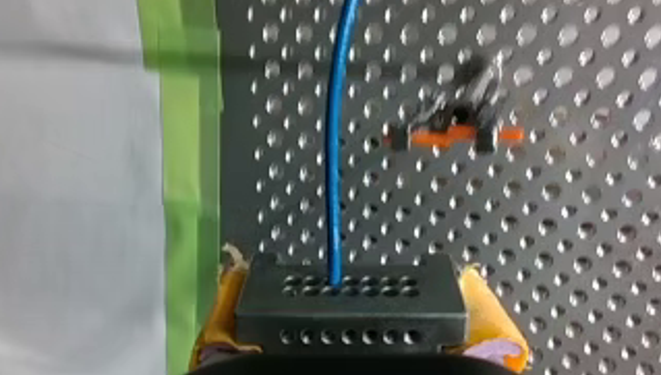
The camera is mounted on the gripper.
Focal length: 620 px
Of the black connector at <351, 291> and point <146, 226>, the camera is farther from point <146, 226>.
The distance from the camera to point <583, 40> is 31.3 centimeters.
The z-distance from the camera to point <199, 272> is 42.0 centimeters.
